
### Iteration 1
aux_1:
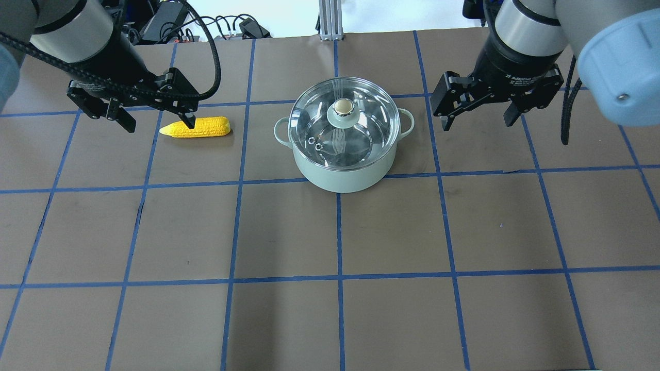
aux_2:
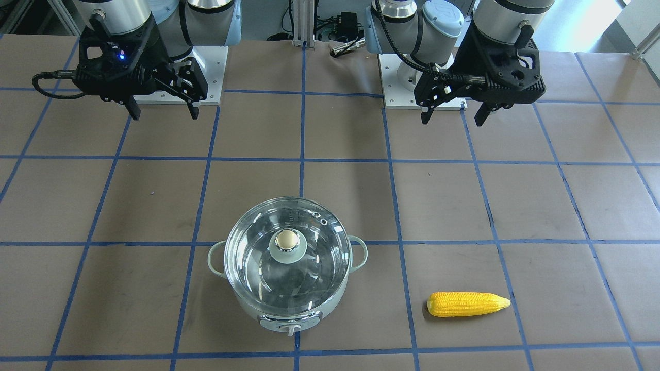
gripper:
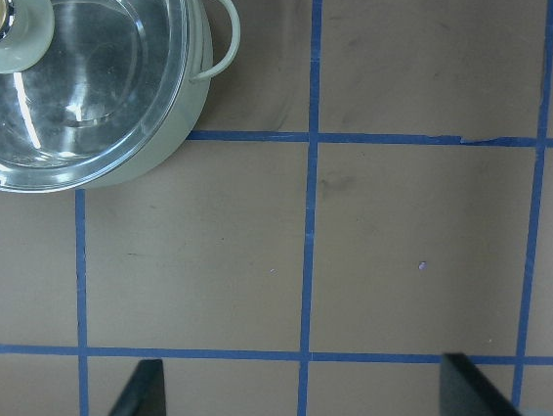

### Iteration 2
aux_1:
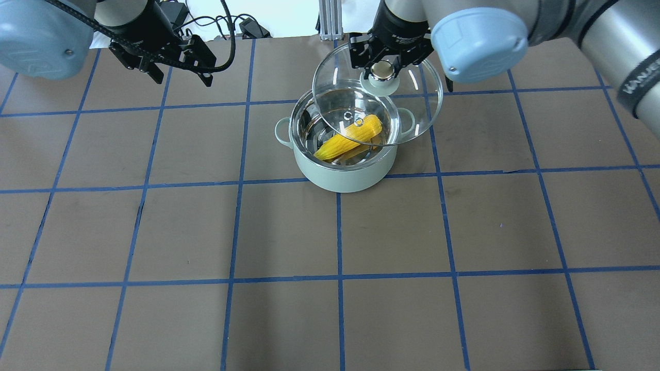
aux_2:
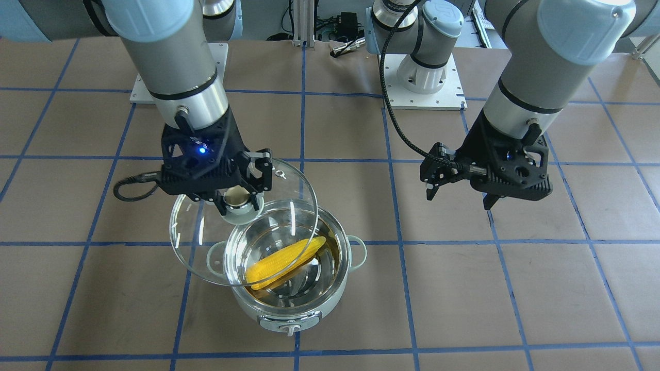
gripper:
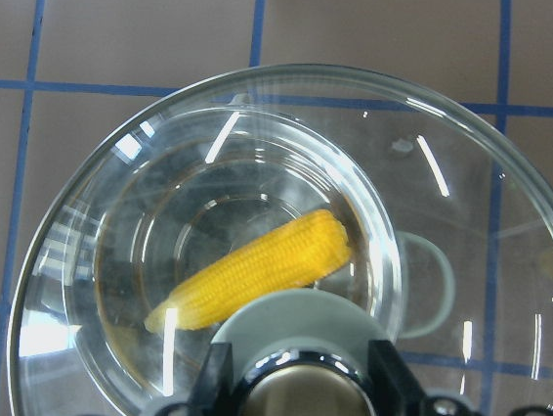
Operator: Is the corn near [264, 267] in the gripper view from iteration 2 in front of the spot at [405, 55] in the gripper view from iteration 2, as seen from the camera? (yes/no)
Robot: Yes
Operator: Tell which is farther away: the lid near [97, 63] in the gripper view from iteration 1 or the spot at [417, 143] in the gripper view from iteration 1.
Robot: Checking the lid near [97, 63] in the gripper view from iteration 1 against the spot at [417, 143] in the gripper view from iteration 1, the farther from the camera turns out to be the spot at [417, 143] in the gripper view from iteration 1.
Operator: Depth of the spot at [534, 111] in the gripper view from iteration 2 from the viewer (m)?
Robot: The estimated depth of the spot at [534, 111] in the gripper view from iteration 2 from the camera is 0.427 m.
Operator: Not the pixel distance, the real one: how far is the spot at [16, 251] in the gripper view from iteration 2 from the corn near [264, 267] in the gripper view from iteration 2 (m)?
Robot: The spot at [16, 251] in the gripper view from iteration 2 and the corn near [264, 267] in the gripper view from iteration 2 are 0.310 m apart.
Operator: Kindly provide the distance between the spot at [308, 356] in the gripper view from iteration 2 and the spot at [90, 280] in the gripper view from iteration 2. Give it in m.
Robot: Measured in 3D, the distance from the spot at [308, 356] in the gripper view from iteration 2 to the spot at [90, 280] in the gripper view from iteration 2 is 0.146 m.
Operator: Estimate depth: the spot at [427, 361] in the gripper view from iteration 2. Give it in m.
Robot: Looking through the camera, the spot at [427, 361] in the gripper view from iteration 2 is about 0.427 m away.
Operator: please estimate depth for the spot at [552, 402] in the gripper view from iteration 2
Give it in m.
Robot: The camera is separated from the spot at [552, 402] in the gripper view from iteration 2 by 0.413 m.
